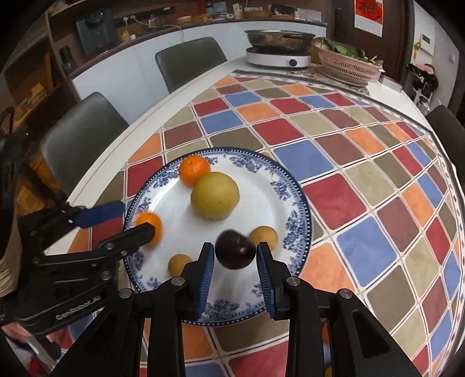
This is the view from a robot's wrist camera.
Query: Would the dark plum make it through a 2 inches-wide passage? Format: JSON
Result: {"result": true}
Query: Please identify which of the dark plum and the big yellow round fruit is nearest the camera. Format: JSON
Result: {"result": "dark plum"}
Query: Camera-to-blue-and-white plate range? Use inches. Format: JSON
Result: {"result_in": 7}
